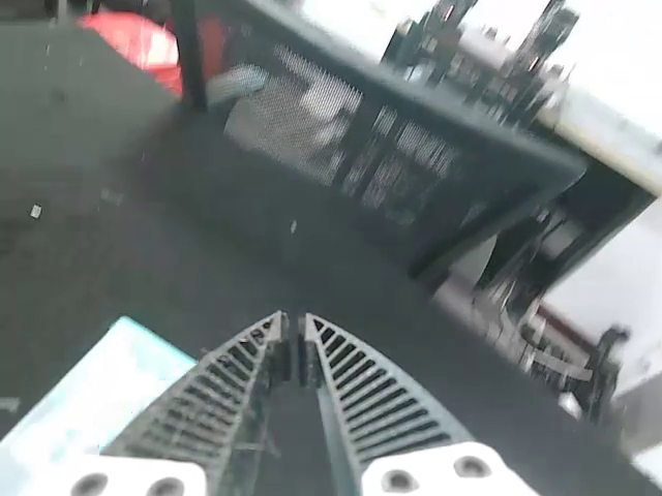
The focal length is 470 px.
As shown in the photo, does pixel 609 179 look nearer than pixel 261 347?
No

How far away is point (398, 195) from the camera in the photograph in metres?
0.530

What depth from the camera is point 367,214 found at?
0.564m

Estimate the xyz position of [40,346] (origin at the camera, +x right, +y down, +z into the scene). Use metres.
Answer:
(-0.212, 0.070, 0.332)

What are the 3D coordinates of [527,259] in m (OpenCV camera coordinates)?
(0.631, 0.038, 1.575)

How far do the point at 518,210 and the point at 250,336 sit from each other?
41.0 centimetres

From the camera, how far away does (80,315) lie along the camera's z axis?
35.8 centimetres

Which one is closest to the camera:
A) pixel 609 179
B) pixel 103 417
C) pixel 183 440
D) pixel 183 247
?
pixel 183 440

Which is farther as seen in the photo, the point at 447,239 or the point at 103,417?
the point at 447,239

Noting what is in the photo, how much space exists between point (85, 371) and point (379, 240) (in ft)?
1.136

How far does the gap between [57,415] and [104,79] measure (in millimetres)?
425

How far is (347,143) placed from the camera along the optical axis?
1.691ft

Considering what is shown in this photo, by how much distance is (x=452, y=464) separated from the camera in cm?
7.7

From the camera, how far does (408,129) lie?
1.514 ft

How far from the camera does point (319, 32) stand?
0.441 m

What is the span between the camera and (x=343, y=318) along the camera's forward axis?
1.463 feet

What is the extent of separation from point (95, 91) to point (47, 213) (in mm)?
210

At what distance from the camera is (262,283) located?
44.0 cm

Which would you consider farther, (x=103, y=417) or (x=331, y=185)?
(x=331, y=185)

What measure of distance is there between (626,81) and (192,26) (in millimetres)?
1453

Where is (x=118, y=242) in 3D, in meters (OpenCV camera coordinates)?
(-0.196, -0.006, 0.415)

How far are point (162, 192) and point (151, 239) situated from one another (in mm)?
67

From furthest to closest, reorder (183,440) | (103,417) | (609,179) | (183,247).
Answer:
(609,179)
(183,247)
(103,417)
(183,440)
